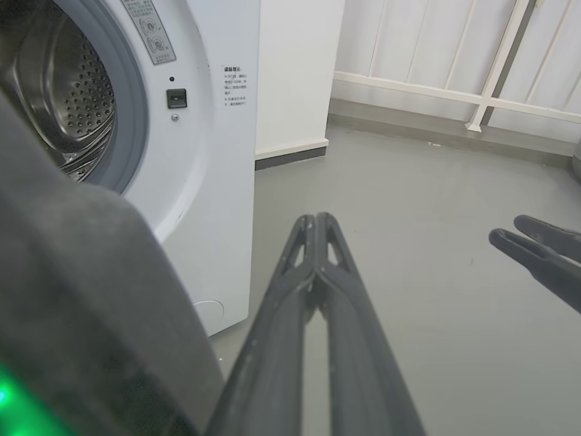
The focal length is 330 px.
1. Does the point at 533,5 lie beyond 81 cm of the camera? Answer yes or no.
yes
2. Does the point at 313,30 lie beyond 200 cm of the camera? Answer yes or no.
no
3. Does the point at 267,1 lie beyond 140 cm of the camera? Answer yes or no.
no
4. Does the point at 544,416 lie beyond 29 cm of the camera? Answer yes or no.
yes
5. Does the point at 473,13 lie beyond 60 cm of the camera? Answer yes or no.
yes
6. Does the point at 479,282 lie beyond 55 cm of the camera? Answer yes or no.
yes
